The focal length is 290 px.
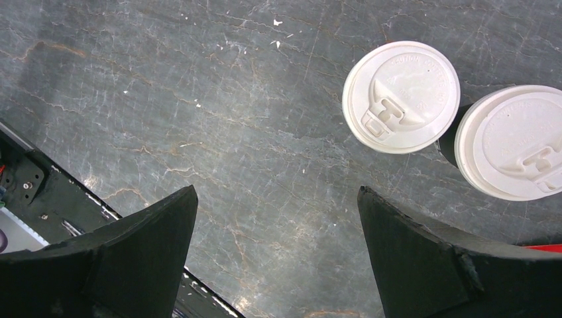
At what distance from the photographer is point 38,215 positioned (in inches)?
17.67

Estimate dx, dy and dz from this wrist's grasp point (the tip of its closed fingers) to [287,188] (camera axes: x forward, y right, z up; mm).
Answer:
(222, 12, -20)

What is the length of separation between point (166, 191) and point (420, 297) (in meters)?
0.380

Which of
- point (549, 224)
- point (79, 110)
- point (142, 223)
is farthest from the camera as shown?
point (79, 110)

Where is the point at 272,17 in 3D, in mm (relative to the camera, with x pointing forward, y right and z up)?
(343, -9, 172)

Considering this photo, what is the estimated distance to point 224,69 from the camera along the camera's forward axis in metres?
0.364

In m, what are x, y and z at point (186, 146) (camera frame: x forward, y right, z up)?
(0.389, -0.126, 0.018)

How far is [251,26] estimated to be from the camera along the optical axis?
35.0cm

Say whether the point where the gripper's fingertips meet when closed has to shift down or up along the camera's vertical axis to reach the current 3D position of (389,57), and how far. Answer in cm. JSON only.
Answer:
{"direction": "up", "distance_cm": 9.5}

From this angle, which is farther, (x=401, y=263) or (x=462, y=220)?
(x=462, y=220)

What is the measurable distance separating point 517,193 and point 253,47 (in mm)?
302

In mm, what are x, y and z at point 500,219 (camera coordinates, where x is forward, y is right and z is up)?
(329, 256, -69)

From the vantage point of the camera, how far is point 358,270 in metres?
0.370

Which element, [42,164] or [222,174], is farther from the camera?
[42,164]

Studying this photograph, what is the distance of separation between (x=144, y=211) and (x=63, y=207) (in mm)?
440

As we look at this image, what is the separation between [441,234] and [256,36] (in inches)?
12.88

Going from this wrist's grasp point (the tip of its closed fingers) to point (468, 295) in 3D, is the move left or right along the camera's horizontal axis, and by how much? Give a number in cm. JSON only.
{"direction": "right", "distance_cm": 4.3}

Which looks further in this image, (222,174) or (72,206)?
(72,206)

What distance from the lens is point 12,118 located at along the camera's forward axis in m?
0.437

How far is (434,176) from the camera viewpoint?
336 mm

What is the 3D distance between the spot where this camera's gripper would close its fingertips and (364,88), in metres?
0.124

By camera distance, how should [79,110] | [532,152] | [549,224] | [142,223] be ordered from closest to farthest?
[142,223] < [532,152] < [549,224] < [79,110]

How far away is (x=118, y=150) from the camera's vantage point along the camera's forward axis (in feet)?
1.347

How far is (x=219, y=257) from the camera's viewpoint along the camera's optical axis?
0.405 m

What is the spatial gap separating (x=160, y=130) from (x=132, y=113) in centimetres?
4.8

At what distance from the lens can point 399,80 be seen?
0.730 feet

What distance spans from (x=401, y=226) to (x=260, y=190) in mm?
291
